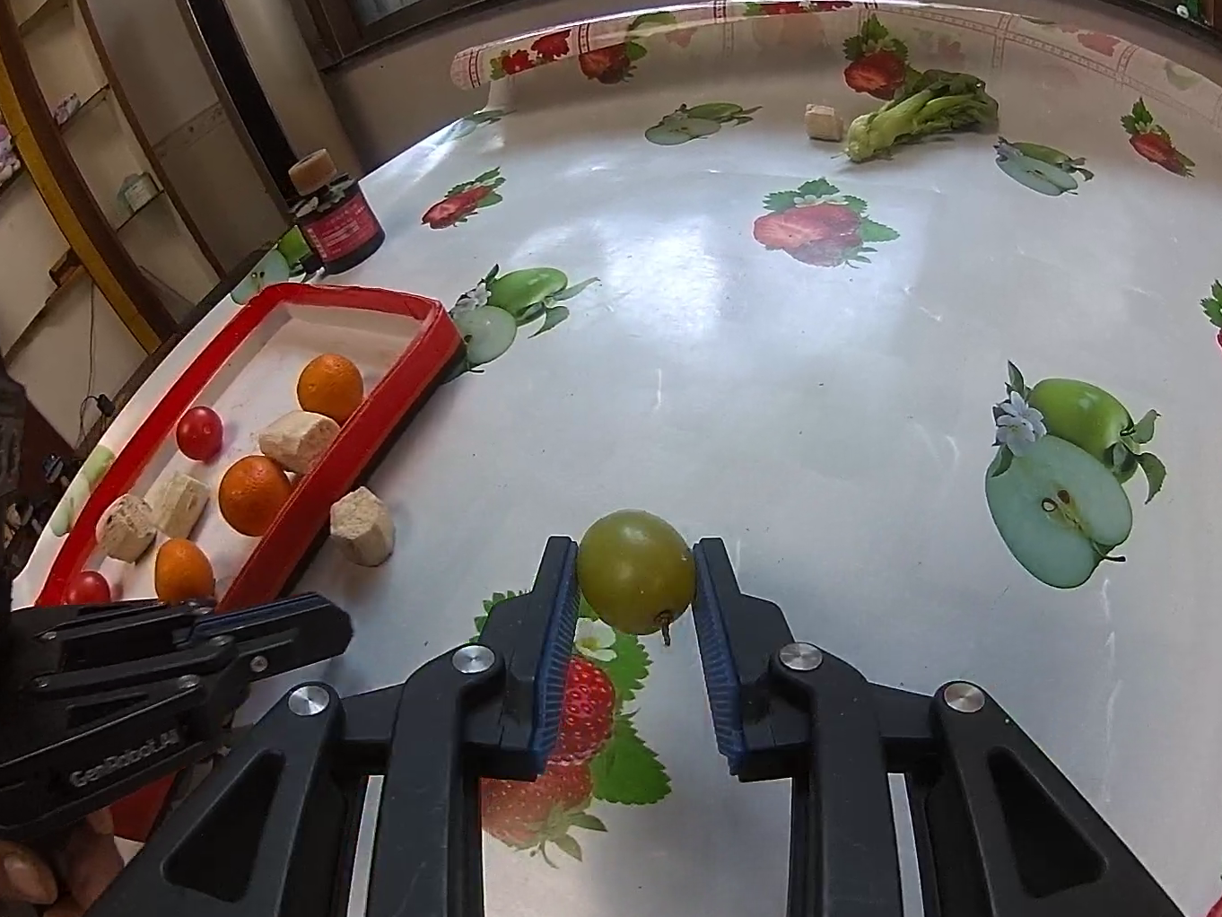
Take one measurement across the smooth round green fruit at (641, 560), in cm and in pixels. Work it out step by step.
Real size ≈ 2.5 cm
Edges: (607, 625), (663, 519)
Size in the image = √((663 − 607)² + (625 − 519)²) = 120 px
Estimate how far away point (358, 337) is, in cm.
28.7
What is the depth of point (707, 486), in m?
0.180
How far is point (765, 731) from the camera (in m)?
0.065
